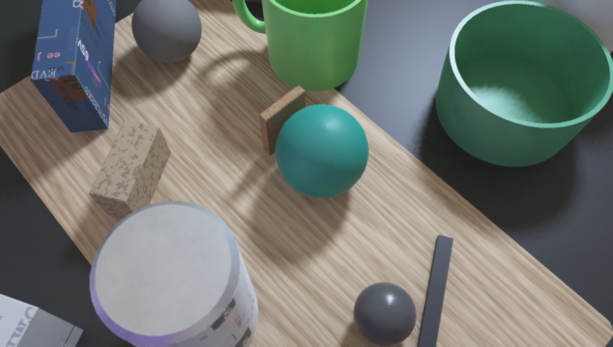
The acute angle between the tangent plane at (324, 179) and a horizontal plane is 64 degrees.
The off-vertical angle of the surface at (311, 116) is 67 degrees.
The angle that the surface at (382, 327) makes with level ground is 39 degrees.
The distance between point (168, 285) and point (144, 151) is 0.144 m.
